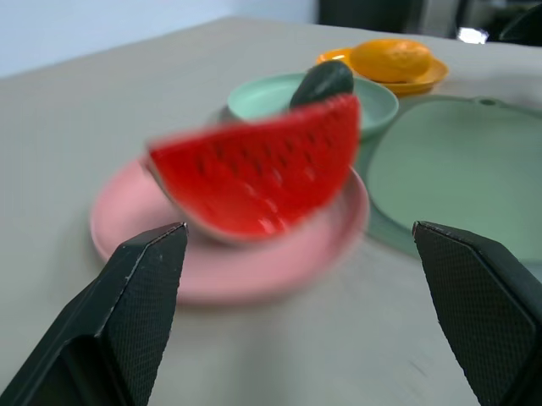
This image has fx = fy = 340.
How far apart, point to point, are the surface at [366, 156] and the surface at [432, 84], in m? 0.199 m
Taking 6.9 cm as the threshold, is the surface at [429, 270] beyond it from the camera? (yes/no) yes
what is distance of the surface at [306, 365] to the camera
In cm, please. 16.0 cm
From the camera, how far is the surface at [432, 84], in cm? 42.6 cm
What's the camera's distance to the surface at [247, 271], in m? 0.202 m
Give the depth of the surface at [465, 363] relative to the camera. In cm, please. 7.6 cm
